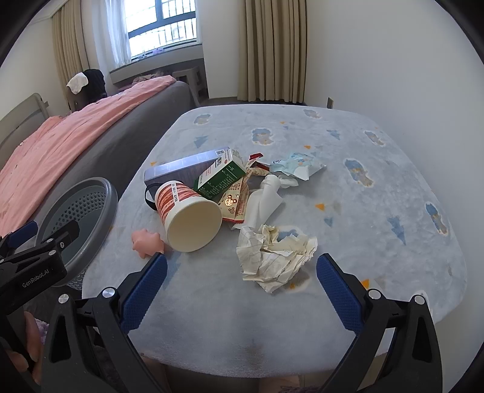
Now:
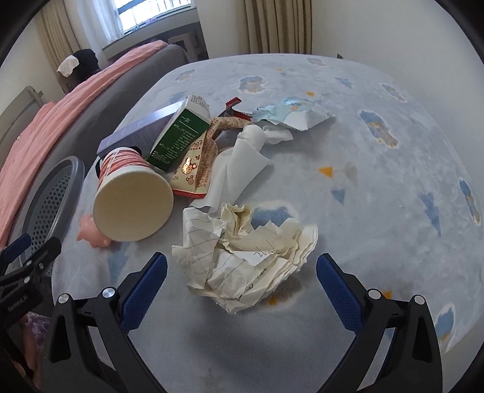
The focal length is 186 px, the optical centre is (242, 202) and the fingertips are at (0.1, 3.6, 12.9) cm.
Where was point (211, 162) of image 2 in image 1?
[245, 199]
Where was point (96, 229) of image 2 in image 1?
[153, 243]
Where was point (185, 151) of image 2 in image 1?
[225, 190]
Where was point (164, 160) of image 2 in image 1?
[208, 195]
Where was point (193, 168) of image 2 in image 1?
[234, 202]
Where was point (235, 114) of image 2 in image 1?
[258, 165]
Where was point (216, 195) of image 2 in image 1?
[254, 220]
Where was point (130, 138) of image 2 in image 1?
[176, 174]
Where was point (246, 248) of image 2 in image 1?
[278, 249]
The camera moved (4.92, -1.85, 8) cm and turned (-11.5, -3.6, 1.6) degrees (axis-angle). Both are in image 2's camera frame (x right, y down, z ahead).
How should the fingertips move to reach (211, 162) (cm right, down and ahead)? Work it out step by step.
In image 1: (245, 199)
Lens distortion: small
Without the rotation = (245, 199) rotated by (11.5, 3.6, -1.6) degrees = (256, 161)
Shift in x = 256 - 211 = 45 px
Pixels from centre = 256 - 242 = 14 px
Depth = (focal length * move right - pixels from centre * move ahead) / shift = (186 * 4.92 - 14 * 8) / 45 = (915.12 - 112) / 45 = 803.12 / 45 = 17.8 cm
Right of the camera = (x - centre x) * depth / focal length = (211 - 242) * 17.8 / 186 = -3.0 cm
Down from the camera = (y - centre y) * depth / focal length = (162 - 202) * 17.8 / 186 = -3.8 cm
Offset = (right, down, depth) - fingertips = (-3.0, -3.8, 17.8) - (0.1, 3.6, 12.9) = (-3.1, -7.4, 4.9) cm
Is that point where the fingertips would close? no
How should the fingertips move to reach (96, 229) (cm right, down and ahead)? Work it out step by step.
In image 1: (153, 243)
Lens distortion: too large to triangulate
Depth ≈ 14.0 cm
Right of the camera ≈ -14.5 cm
Down from the camera ≈ 2.7 cm
Offset = (right, down, depth) - fingertips = (-14.5, 2.7, 14.0) - (0.1, 3.6, 12.9) = (-14.6, -0.9, 1.1) cm
Is that point where the fingertips would close? no
